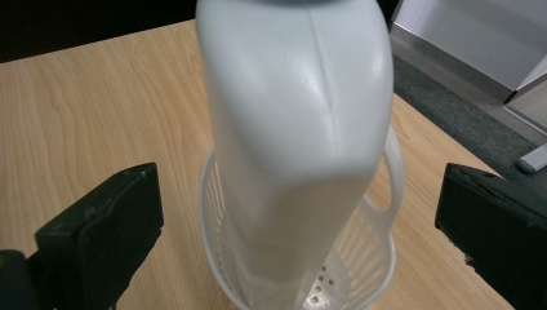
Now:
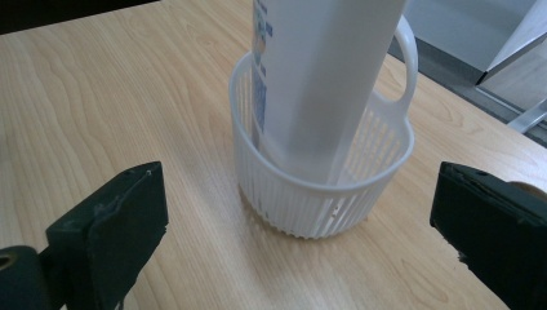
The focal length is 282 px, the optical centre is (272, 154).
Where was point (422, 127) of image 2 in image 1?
[426, 190]
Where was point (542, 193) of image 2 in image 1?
out of view
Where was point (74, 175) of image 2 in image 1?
hidden
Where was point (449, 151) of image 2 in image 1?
hidden
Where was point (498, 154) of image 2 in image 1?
hidden
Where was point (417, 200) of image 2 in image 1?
[410, 285]
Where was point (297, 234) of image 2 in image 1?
out of view
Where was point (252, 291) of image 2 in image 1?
out of view
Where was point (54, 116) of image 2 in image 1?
[46, 158]
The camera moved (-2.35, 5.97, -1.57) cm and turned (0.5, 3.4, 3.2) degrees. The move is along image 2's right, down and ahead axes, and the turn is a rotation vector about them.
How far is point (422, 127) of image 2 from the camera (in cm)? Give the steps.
In image 1: (426, 190)
Lens distortion: small
Corrected for the turn = (426, 190) rotated by (-0.5, -3.4, -3.2) degrees = (407, 183)
Disparity in y = 183 - 127 = 56 px
Pixels from centre = 183 - 154 = 29 px
Depth = (focal length * move down - pixels from centre * move ahead) / disparity = (282 * 5.97 - 29 * (-1.57)) / 56 = (1683.54 - (-45.53)) / 56 = 1729.07 / 56 = 30.9 cm
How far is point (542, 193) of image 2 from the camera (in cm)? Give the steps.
In image 1: out of view, so can't triangulate
Depth by eye ~ 25.3 cm
